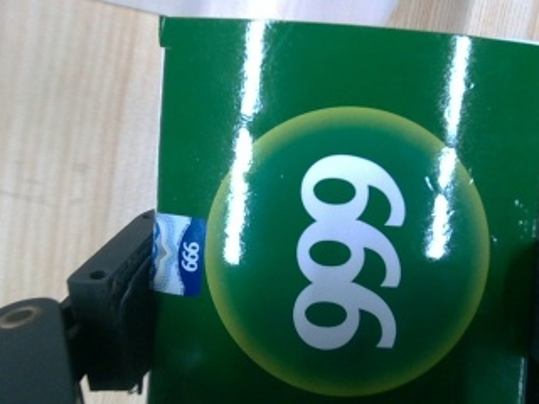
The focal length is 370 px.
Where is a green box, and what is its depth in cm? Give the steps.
Pixel: (352, 137)
Edges: (159, 209), (536, 220)
Size in the image = √((536 − 159)² + (220 − 209)²) = 377 px
Real size ≈ 7.5 cm
Depth = focal length × real size / size in the image = 370 × 7.5 / 377 = 7.4 cm
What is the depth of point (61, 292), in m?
0.18
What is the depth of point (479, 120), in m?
0.07
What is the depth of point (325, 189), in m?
0.07
